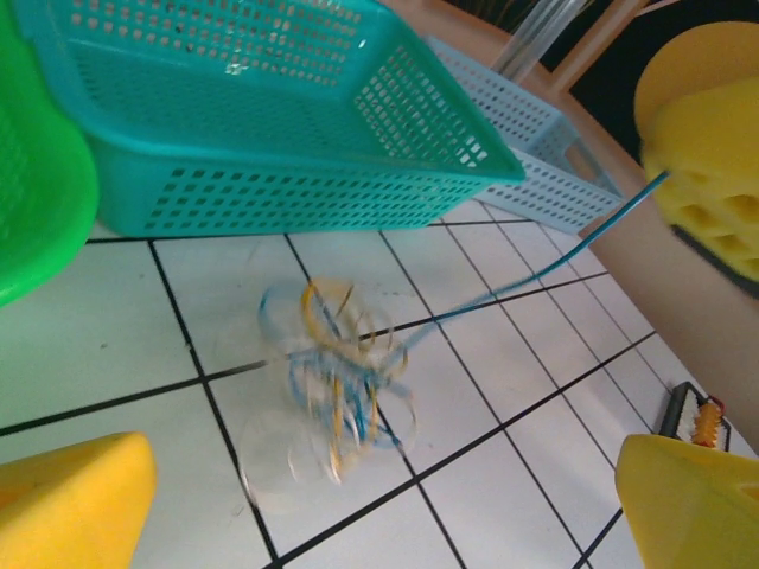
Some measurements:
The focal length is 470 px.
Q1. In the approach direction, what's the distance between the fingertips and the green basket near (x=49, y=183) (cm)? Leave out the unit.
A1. 10

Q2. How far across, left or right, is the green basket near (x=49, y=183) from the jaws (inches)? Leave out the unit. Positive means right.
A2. -5

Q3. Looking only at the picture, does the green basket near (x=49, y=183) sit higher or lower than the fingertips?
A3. higher

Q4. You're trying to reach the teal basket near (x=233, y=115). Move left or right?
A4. left

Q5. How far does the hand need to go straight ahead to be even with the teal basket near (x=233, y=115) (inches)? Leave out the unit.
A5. 14

